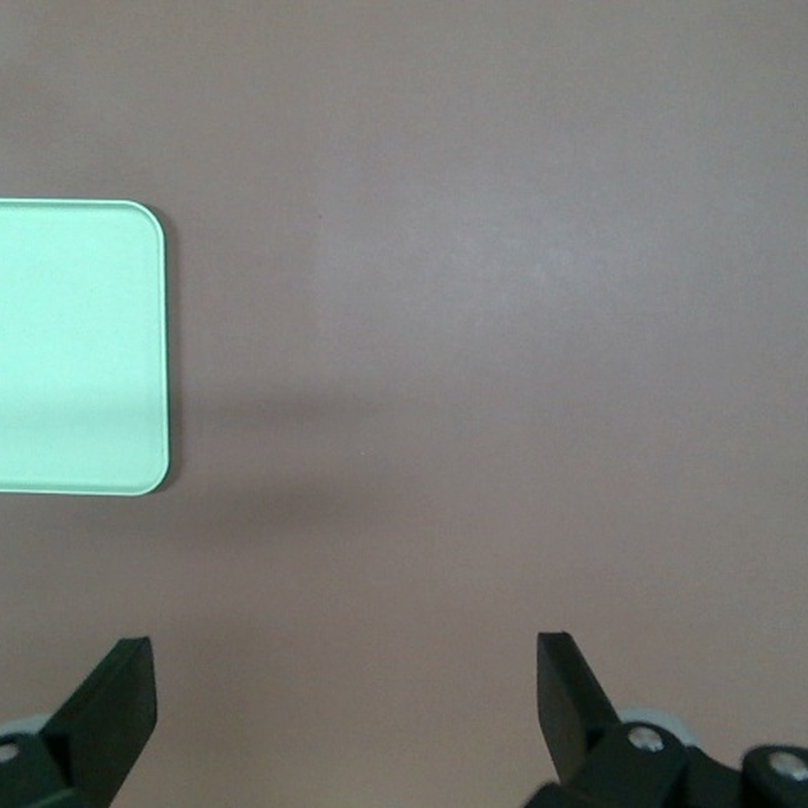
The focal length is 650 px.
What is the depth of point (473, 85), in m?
0.558
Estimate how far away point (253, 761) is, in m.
0.644
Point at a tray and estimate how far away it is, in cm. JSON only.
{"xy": [5, 318], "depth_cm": 58.7}
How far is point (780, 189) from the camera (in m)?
0.563
